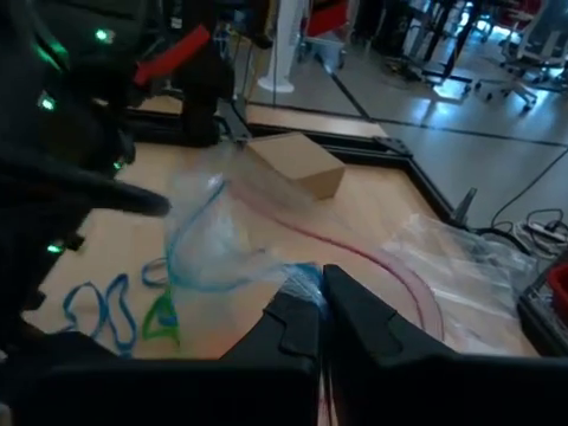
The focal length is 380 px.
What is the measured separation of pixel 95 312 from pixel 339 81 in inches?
139.07

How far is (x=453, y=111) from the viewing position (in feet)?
11.521

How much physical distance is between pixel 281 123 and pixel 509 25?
462.0 cm

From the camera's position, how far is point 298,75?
135.56 inches

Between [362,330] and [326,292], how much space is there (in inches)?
0.76

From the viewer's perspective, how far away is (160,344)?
0.326 meters

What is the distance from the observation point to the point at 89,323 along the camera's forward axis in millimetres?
327

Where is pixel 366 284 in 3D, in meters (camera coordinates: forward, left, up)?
(0.433, -0.092, -0.080)

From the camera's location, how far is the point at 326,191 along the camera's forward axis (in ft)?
1.804

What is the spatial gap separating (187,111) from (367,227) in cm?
31.5

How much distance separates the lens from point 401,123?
3021 mm

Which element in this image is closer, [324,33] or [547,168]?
[547,168]

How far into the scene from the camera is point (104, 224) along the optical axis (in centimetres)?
42.6

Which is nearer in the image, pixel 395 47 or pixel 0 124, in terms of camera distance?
pixel 0 124

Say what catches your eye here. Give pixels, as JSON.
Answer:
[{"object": "clear bag", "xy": [206, 241]}]

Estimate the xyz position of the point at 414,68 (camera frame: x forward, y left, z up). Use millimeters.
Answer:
(4045, -1370, 1520)

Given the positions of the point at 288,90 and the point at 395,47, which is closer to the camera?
the point at 288,90

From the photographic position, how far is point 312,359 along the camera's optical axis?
5.8 cm
